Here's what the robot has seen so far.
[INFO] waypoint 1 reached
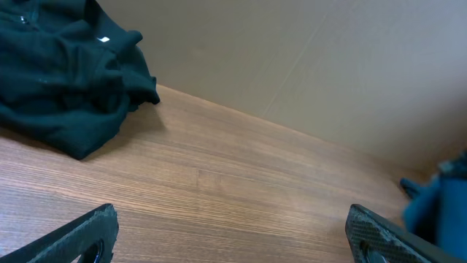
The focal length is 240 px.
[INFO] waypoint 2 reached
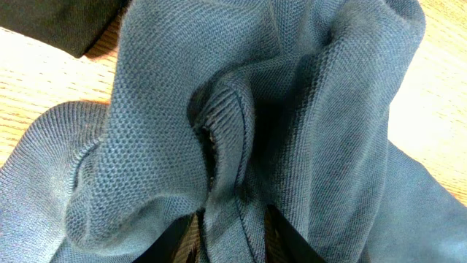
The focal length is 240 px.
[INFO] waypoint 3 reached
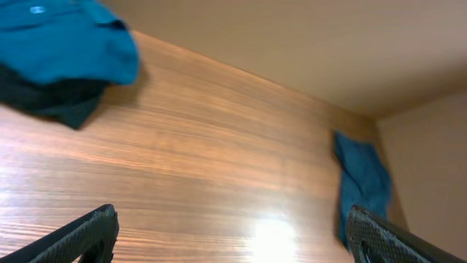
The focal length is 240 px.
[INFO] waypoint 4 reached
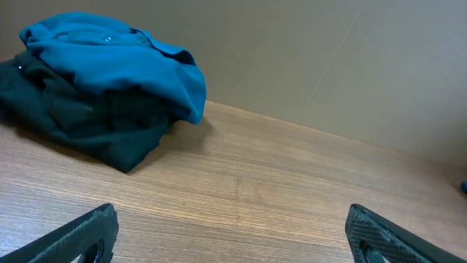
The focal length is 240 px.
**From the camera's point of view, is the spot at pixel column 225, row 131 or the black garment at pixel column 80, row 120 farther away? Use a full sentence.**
Measured from the camera, the farther of the black garment at pixel column 80, row 120 and the spot at pixel column 225, row 131 is the spot at pixel column 225, row 131.

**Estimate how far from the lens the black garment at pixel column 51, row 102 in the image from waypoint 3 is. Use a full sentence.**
The black garment at pixel column 51, row 102 in the image from waypoint 3 appears at a camera distance of 433 millimetres.

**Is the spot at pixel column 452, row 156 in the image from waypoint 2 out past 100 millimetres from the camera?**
yep

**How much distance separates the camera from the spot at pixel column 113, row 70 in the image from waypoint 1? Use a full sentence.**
Relative to the camera, the spot at pixel column 113, row 70 in the image from waypoint 1 sits at a depth of 328 millimetres.

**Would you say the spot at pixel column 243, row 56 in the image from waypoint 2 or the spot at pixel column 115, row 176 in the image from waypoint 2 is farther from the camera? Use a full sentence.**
Of the spot at pixel column 243, row 56 in the image from waypoint 2 and the spot at pixel column 115, row 176 in the image from waypoint 2, the one with the larger depth is the spot at pixel column 243, row 56 in the image from waypoint 2.

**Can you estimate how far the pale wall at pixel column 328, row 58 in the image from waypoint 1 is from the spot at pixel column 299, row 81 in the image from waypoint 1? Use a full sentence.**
Measured in 3D, the distance from the spot at pixel column 299, row 81 in the image from waypoint 1 to the pale wall at pixel column 328, row 58 in the image from waypoint 1 is 88 millimetres.

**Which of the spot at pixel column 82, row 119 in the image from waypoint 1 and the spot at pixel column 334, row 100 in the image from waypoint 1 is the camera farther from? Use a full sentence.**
Of the spot at pixel column 82, row 119 in the image from waypoint 1 and the spot at pixel column 334, row 100 in the image from waypoint 1, the camera is farther from the spot at pixel column 334, row 100 in the image from waypoint 1.

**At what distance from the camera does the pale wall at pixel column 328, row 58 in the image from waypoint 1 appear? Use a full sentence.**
Along the camera's viewing axis, the pale wall at pixel column 328, row 58 in the image from waypoint 1 is 590 millimetres out.

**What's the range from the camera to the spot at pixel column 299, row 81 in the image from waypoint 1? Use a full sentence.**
The camera sees the spot at pixel column 299, row 81 in the image from waypoint 1 at a depth of 620 millimetres.

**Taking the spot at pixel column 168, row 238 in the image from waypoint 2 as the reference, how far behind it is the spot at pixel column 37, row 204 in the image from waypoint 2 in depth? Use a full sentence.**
Along the optical axis, the spot at pixel column 37, row 204 in the image from waypoint 2 is offset behind the spot at pixel column 168, row 238 in the image from waypoint 2 by 30 millimetres.

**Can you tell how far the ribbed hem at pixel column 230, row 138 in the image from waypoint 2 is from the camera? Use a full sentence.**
The camera sees the ribbed hem at pixel column 230, row 138 in the image from waypoint 2 at a depth of 85 millimetres.

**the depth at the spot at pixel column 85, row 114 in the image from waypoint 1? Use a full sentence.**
The spot at pixel column 85, row 114 in the image from waypoint 1 is at a depth of 310 millimetres.

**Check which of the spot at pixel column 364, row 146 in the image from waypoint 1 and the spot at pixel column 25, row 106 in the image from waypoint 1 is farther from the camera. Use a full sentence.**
Of the spot at pixel column 364, row 146 in the image from waypoint 1 and the spot at pixel column 25, row 106 in the image from waypoint 1, the one sitting further away is the spot at pixel column 364, row 146 in the image from waypoint 1.

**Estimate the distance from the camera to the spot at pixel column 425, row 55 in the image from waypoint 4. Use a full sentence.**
The depth of the spot at pixel column 425, row 55 in the image from waypoint 4 is 559 millimetres.

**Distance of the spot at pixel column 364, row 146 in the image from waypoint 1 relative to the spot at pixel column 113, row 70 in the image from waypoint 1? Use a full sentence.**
The 3D distance between the spot at pixel column 113, row 70 in the image from waypoint 1 and the spot at pixel column 364, row 146 in the image from waypoint 1 comes to 764 millimetres.

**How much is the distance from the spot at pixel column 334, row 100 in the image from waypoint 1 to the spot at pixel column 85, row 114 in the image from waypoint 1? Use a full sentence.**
As the crow flies, the spot at pixel column 334, row 100 in the image from waypoint 1 to the spot at pixel column 85, row 114 in the image from waypoint 1 is 597 millimetres.

